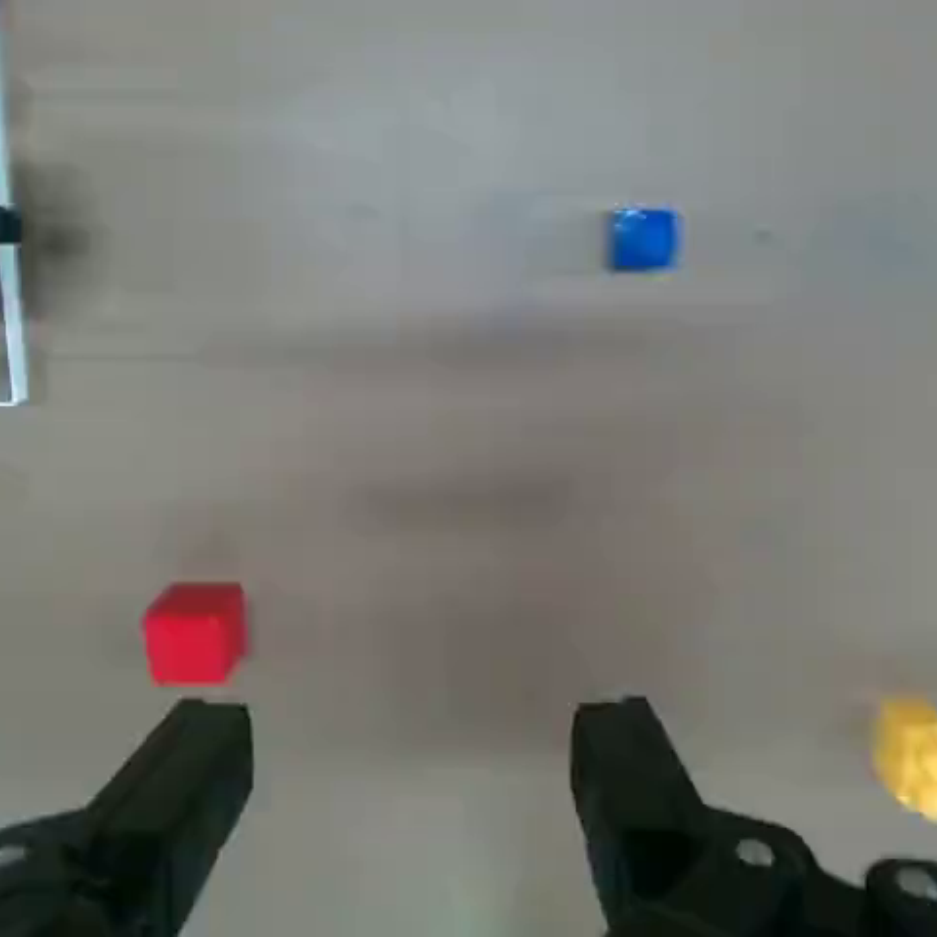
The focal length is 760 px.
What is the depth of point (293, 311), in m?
0.458
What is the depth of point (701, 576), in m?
0.513
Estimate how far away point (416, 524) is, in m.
0.499
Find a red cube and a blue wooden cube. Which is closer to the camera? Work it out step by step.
Red cube: at (196, 623), depth ≈ 46.6 cm
Blue wooden cube: at (643, 233), depth ≈ 41.3 cm
Compare the depths: 41.3 < 46.6
Answer: blue wooden cube
